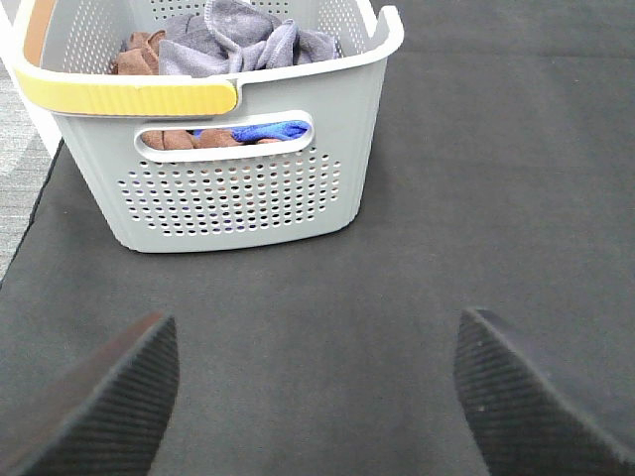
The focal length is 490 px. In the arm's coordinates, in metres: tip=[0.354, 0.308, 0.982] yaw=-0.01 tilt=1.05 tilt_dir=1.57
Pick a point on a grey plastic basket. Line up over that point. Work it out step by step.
Grey plastic basket: pixel (249, 198)
Where the gripper would land: below the image
Offset right in the image ≈ -0.050 m
Offset up in the image ≈ 0.207 m
Image right, in the arm's axes = (cos(yaw), sin(yaw)) = (cos(-0.01), sin(-0.01)) = (1.000, -0.010)
Image up, in the arm's axes = (-sin(yaw), cos(yaw)) = (0.010, 1.000)
Move = offset right × image right + offset up × image up = -0.050 × (1.000, -0.010) + 0.207 × (0.010, 1.000) = (-0.048, 0.207) m
New position = tip + move = (0.354, 0.308) + (-0.048, 0.207) = (0.306, 0.515) m
Length of the move = √((-0.048)² + 0.207²) = 0.212 m
Lined up before the move (within 0.02 m)? 0.212 ≥ 0.02, so no
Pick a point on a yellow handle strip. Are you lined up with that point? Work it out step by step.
Yellow handle strip: pixel (130, 96)
Where the gripper would land: below the image
Offset right in the image ≈ -0.110 m
Offset up in the image ≈ 0.192 m
Image right, in the arm's axes = (cos(yaw), sin(yaw)) = (cos(-0.01), sin(-0.01)) = (1.000, -0.010)
Image up, in the arm's axes = (-sin(yaw), cos(yaw)) = (0.010, 1.000)
Move = offset right × image right + offset up × image up = -0.110 × (1.000, -0.010) + 0.192 × (0.010, 1.000) = (-0.108, 0.193) m
New position = tip + move = (0.354, 0.308) + (-0.108, 0.193) = (0.246, 0.501) m
Length of the move = √((-0.108)² + 0.193²) = 0.221 m
Lined up (within 0.02 m)? 0.221 ≥ 0.02, so no
